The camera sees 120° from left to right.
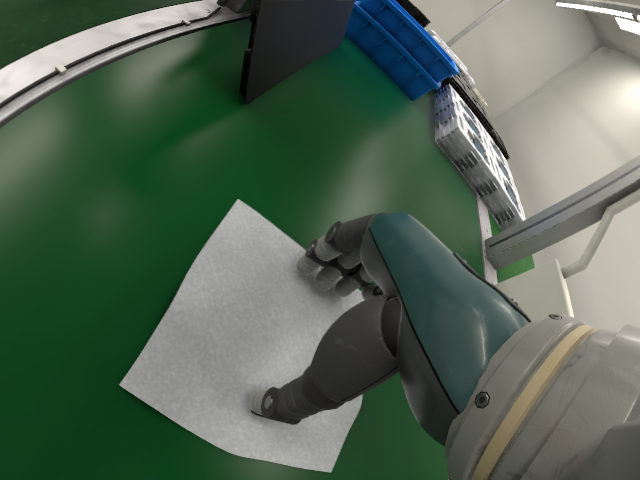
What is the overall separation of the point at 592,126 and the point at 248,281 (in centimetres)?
329.2

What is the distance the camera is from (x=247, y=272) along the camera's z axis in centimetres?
19.3

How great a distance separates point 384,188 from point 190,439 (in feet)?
1.027

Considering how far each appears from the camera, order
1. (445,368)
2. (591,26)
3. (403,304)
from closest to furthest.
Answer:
(445,368) < (403,304) < (591,26)

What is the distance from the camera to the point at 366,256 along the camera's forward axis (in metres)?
0.127

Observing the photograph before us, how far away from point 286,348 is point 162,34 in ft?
1.007

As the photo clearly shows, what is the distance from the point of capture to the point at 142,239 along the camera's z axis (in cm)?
15.6

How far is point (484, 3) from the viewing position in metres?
2.525

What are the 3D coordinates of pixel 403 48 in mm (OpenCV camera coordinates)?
(171, -392, 524)

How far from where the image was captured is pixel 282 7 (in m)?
0.218

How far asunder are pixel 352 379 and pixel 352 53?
59.1 centimetres

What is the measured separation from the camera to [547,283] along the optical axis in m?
0.344

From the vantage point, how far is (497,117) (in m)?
3.478

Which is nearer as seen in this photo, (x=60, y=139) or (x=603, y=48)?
(x=60, y=139)

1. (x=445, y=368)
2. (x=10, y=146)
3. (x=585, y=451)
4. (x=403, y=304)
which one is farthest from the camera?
(x=10, y=146)

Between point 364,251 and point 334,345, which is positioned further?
point 364,251

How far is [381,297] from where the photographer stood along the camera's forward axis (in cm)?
10.3

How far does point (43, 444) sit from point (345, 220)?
277 millimetres

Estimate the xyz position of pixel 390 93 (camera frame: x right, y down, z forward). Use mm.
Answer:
(137, -285, 536)

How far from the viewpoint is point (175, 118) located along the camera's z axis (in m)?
0.204

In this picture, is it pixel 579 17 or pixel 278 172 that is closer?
pixel 278 172

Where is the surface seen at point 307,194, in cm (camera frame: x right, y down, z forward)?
(-1.1, -3.9, 26.1)

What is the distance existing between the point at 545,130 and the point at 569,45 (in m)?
1.523
